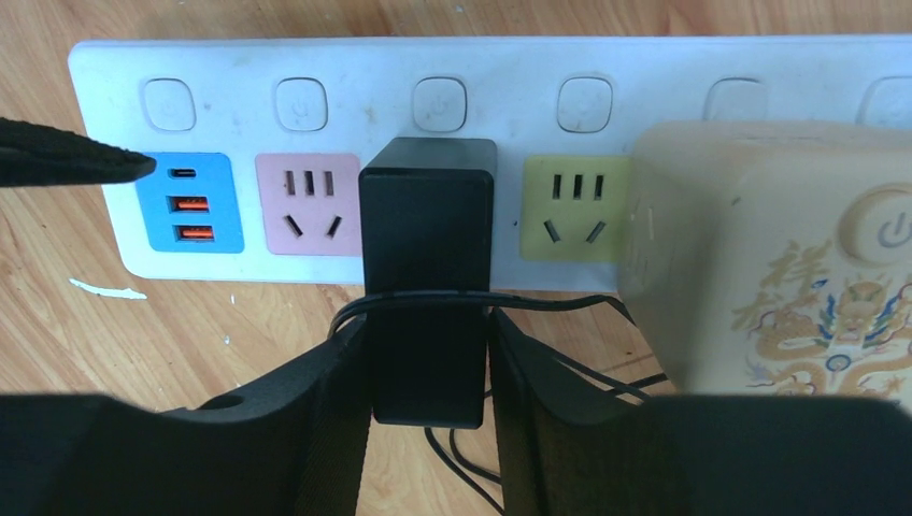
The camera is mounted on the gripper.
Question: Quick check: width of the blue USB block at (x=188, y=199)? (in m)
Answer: 0.033 m wide.

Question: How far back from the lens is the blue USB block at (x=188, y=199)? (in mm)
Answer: It's roughly 153 mm from the lens.

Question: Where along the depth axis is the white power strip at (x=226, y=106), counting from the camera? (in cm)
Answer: I'd estimate 13.9 cm.

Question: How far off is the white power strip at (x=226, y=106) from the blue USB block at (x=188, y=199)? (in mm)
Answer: Straight line: 35 mm.

